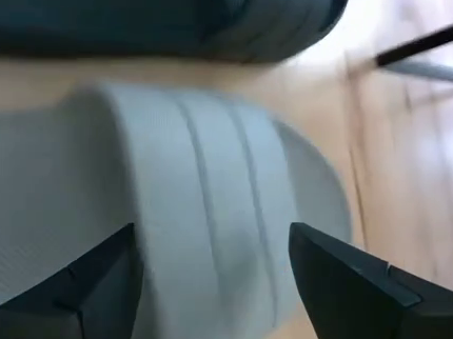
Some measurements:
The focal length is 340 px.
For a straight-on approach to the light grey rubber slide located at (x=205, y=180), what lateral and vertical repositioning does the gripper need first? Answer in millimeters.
Left: 7 millimeters, then up: 16 millimeters.
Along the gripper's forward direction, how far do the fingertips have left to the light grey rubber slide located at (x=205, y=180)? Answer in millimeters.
11 millimeters.
